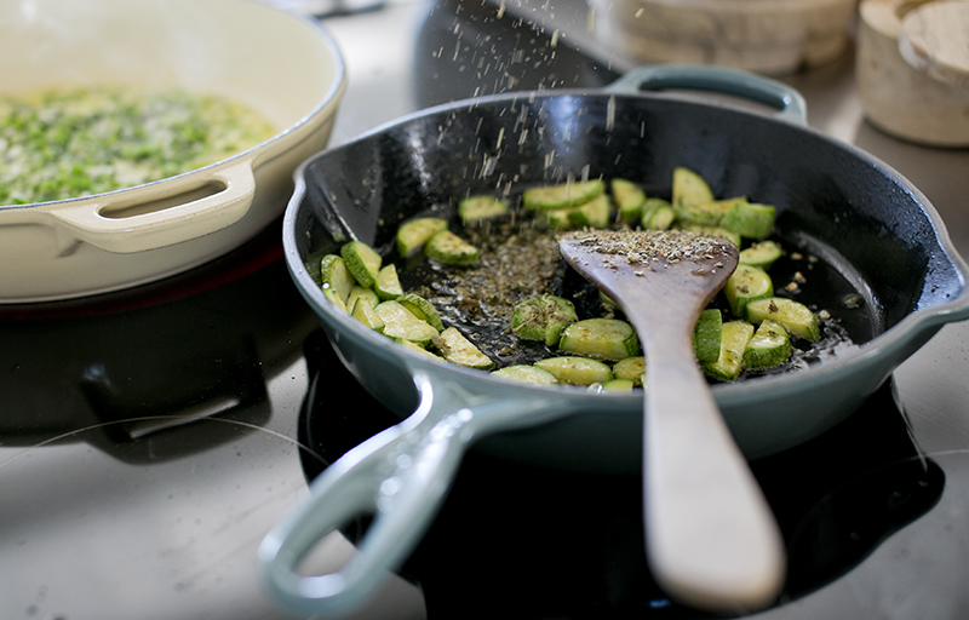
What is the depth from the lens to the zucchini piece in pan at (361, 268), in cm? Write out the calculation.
Edges: (361, 242), (361, 286)
True span across the view ~ 2.0 cm
Span in the image = 286 - 242 = 44 px
Focal length ~ 1030 px
Distance from the camera = focal length * true span / span in the image = 1030 * 2.0 / 44 = 46.8 cm
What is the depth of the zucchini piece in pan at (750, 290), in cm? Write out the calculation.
Edges: (729, 310), (771, 280)
True span across the view ~ 2.3 cm
Span in the image = sqrt((771 - 729)**2 + (310 - 280)**2) = 52 px
Distance from the camera = focal length * true span / span in the image = 1030 * 2.3 / 52 = 45.6 cm
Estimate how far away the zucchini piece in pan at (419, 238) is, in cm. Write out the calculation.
Edges: (399, 255), (444, 220)
True span across the view ~ 2.8 cm
Span in the image = sqrt((444 - 399)**2 + (255 - 220)**2) = 57 px
Distance from the camera = focal length * true span / span in the image = 1030 * 2.8 / 57 = 50.6 cm
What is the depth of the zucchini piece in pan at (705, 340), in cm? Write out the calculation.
Edges: (708, 309), (705, 364)
True span across the view ~ 2.2 cm
Span in the image = sqrt((708 - 705)**2 + (364 - 309)**2) = 55 px
Distance from the camera = focal length * true span / span in the image = 1030 * 2.2 / 55 = 41.2 cm
